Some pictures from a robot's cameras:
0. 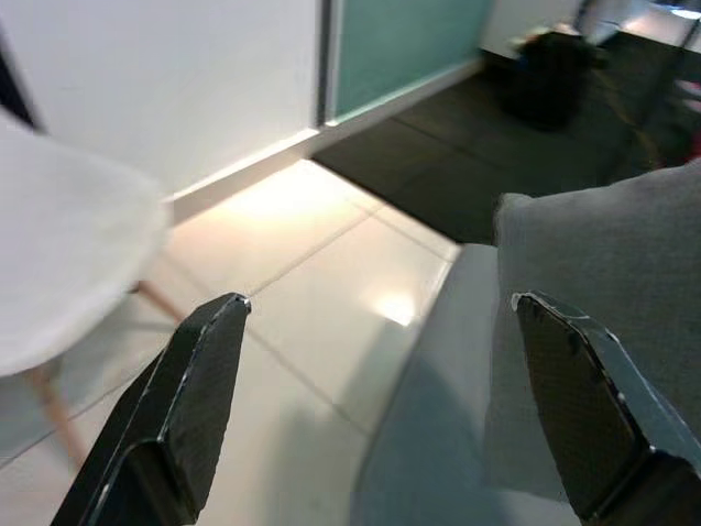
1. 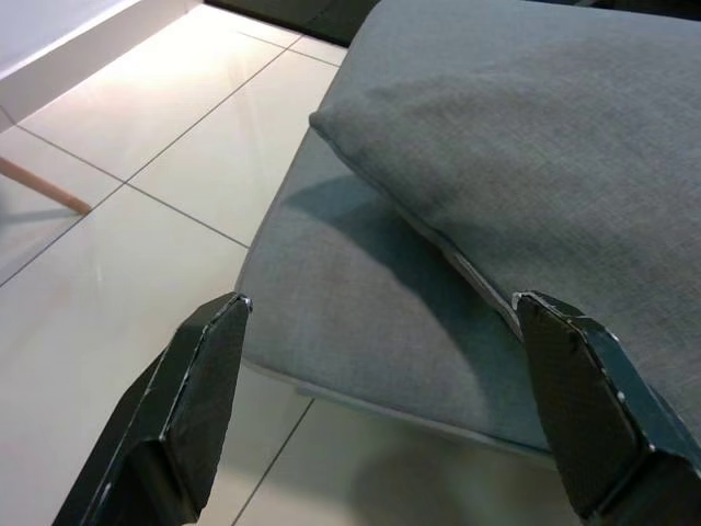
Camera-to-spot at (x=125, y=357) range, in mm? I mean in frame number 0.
That's 955 mm.

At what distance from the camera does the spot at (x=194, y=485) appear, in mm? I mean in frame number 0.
About 77 mm from the camera.

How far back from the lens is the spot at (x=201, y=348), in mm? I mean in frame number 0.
Around 82 mm.

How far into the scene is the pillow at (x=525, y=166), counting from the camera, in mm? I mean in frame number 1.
It's about 245 mm away.

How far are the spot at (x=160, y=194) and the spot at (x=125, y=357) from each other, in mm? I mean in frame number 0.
About 382 mm.

